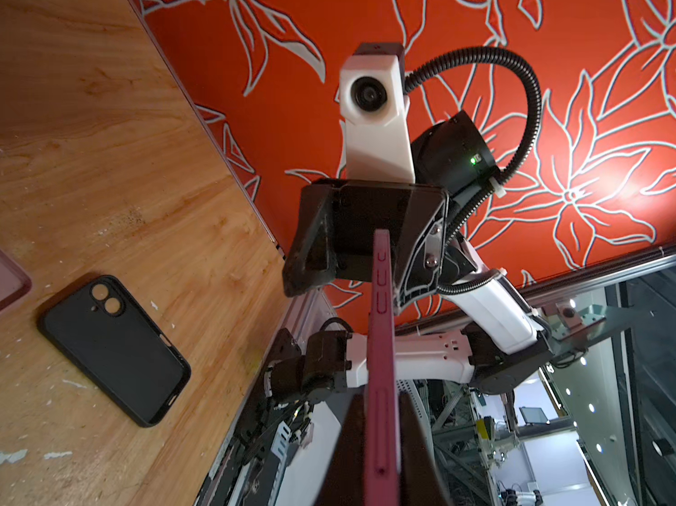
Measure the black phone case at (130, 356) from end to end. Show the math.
Physical span ~ 14.9 cm
Edge pixels: (69, 295), (174, 400)
Span in pixels = sqrt((174 - 69)**2 + (400 - 295)**2) = 148 px
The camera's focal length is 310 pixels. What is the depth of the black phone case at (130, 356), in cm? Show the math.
Depth = focal length * physical span / span in pixels = 310 * 14.9 / 148 = 31.2 cm
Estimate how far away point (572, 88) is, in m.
0.58
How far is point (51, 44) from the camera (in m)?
0.36
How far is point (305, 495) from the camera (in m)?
0.51
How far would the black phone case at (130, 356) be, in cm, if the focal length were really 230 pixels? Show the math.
Depth = focal length * physical span / span in pixels = 230 * 14.9 / 148 = 23.2 cm
